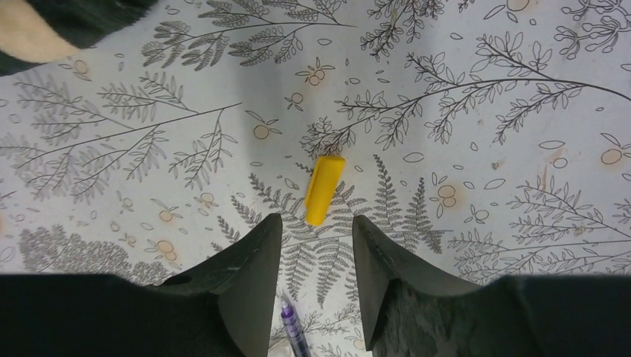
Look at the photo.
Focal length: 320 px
the yellow cap @ (330, 165) real width - 14 millimetres
viewer distance to the lilac pen @ (288, 312) - 215 millimetres
